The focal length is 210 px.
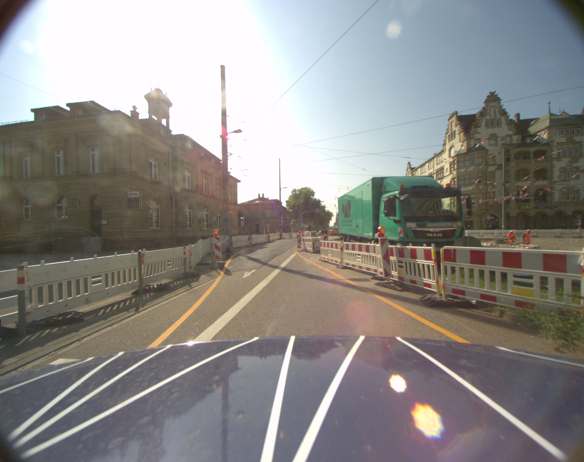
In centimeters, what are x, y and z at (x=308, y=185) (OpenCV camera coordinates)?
(559, -1748, 7603)

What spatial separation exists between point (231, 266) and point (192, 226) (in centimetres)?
1623

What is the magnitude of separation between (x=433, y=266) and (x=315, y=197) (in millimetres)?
75746

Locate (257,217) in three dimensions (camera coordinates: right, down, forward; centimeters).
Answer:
(-1105, -483, 6371)

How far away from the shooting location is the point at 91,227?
645 inches

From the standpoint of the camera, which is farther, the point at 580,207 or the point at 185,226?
the point at 580,207

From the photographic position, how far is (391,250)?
23.3 feet

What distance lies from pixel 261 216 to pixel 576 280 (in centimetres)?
6293

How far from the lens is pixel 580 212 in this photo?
33.6 meters

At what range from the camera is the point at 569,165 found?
33.4 m

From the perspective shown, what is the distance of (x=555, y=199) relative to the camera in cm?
3376

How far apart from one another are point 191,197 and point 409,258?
23157 mm

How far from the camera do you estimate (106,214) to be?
1570 cm

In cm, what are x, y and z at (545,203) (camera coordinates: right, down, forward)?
(4188, -496, 3399)

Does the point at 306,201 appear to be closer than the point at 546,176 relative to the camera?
No

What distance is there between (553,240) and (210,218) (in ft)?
135

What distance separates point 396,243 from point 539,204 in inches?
1845

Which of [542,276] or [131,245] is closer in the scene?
[542,276]

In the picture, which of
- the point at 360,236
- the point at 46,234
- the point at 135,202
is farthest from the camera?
the point at 46,234

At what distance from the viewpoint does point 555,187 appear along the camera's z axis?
3372 centimetres

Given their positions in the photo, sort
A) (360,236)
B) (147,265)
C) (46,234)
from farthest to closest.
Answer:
(46,234) → (360,236) → (147,265)

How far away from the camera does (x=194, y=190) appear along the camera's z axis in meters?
23.4

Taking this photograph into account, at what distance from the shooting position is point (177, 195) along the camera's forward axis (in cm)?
2062
